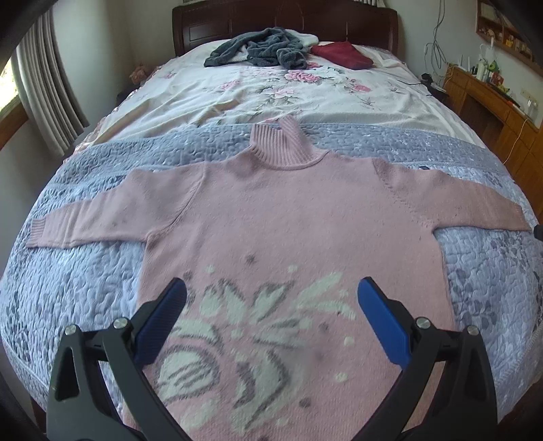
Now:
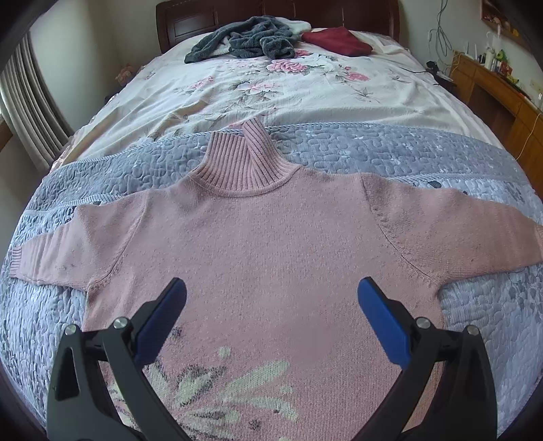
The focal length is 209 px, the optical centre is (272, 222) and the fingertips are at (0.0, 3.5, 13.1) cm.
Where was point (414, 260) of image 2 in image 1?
[414, 211]
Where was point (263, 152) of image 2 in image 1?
[300, 140]
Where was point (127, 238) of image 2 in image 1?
[189, 196]
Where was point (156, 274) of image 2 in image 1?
[223, 220]
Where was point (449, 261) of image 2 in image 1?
[439, 213]
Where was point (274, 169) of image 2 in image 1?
[309, 152]
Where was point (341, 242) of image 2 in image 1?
[363, 198]
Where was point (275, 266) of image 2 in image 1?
[321, 212]
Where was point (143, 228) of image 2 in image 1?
[204, 189]
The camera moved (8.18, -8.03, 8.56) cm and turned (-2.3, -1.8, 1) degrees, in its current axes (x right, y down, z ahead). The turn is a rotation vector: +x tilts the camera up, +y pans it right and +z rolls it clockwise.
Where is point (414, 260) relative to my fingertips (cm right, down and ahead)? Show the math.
In image 1: (414, 211)
Lens distortion: too large to triangulate
Depth by eye ≈ 20.3 cm
Right of the camera ≈ 16.9 cm
Down from the camera ≈ 4.5 cm
From the fingertips = (right, down, depth) - fingertips = (16.9, 4.5, 20.3) - (0.0, 3.5, 13.1) = (16.9, 1.0, 7.2) cm
Would the fingertips close on that exact spot? no
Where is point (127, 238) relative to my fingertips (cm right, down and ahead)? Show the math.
In image 1: (189, 196)
Lens distortion: too large to triangulate
Depth by eye ≈ 25.5 cm
Right of the camera ≈ -21.5 cm
Down from the camera ≈ 2.3 cm
From the fingertips = (right, down, depth) - fingertips = (-21.5, 2.3, 25.5) - (0.0, 3.5, 13.1) = (-21.5, -1.2, 12.4) cm
Would the fingertips close on that exact spot? no
